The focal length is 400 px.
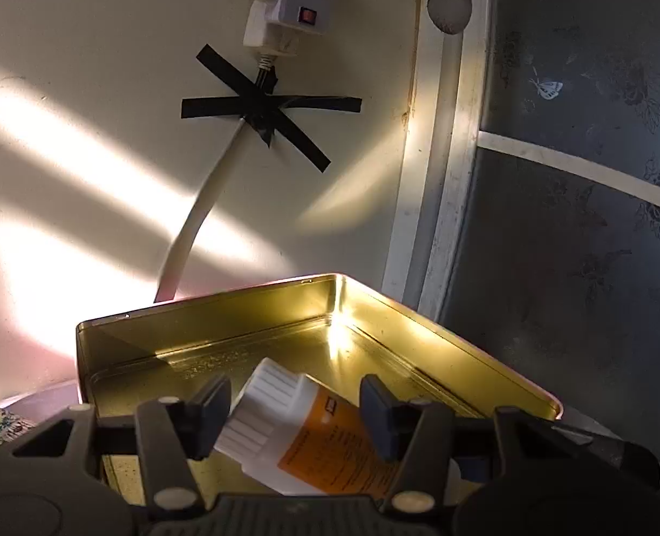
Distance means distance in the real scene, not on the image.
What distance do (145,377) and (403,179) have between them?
431 millimetres

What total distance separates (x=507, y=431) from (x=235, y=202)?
0.366m

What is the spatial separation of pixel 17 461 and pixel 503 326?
0.601 m

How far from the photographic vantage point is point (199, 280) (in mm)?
403

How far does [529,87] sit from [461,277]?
0.300 m

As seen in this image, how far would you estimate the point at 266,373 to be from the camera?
138mm

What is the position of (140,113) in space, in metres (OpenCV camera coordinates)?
(-0.159, -0.136, 0.301)

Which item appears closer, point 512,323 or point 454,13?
point 454,13

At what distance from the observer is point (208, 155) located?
1.185ft

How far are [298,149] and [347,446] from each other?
1.204 ft

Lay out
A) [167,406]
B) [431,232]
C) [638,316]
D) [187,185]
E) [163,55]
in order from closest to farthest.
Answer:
[167,406] → [163,55] → [187,185] → [638,316] → [431,232]

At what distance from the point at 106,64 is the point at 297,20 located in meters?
0.165

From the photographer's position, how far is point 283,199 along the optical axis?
1.459 ft

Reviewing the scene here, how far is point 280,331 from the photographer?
0.453 meters

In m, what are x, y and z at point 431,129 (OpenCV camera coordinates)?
(0.143, -0.191, 0.522)

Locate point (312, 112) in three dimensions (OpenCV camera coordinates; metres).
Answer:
(-0.017, -0.175, 0.429)

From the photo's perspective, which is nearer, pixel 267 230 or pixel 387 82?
pixel 267 230

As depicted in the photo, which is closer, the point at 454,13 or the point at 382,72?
the point at 454,13

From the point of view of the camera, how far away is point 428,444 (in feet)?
0.251

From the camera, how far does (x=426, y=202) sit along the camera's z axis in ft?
1.855

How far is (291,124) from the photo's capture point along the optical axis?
0.411 metres

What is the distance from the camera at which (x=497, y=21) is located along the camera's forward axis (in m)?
0.454

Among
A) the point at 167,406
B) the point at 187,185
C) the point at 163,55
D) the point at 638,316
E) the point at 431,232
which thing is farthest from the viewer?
the point at 431,232
